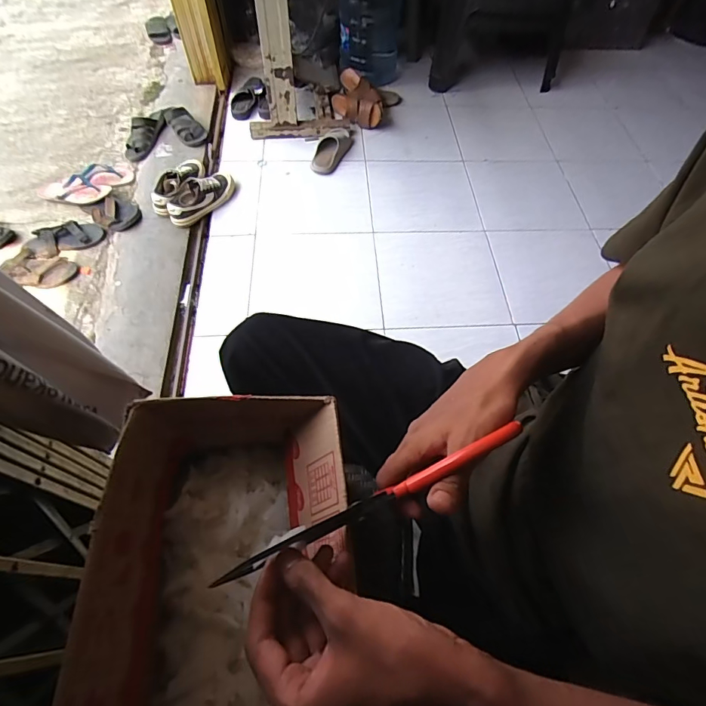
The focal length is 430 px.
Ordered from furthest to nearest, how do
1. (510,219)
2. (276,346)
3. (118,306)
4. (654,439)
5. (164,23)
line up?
1. (164,23)
2. (510,219)
3. (118,306)
4. (276,346)
5. (654,439)

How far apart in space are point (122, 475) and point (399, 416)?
281mm

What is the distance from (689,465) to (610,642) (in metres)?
0.135

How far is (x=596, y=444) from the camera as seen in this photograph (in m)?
0.286

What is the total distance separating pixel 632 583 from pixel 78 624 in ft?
1.107

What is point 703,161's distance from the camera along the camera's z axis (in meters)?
0.237

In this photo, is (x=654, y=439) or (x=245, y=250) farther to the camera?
(x=245, y=250)

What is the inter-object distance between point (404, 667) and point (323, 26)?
6.527 feet

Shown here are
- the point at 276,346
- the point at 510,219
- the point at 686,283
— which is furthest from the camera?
the point at 510,219

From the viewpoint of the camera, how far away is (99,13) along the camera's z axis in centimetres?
204.0

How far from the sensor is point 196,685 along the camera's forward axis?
368 millimetres

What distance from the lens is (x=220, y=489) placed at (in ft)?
1.387

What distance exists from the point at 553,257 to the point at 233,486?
4.305 feet

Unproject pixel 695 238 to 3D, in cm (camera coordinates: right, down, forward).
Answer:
(17.7, -5.9, 20.7)

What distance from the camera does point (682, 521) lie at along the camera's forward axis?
0.669ft

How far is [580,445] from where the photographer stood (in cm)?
30.6

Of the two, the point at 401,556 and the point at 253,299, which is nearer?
the point at 401,556

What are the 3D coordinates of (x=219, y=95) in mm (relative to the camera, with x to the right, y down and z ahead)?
(-554, -1078, 1744)

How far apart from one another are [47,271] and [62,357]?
1145 mm

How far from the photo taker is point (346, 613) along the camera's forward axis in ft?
0.768

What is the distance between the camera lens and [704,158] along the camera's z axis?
0.237m

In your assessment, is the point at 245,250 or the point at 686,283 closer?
the point at 686,283

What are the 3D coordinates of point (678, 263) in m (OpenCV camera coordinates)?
(0.171, -0.047, 0.211)
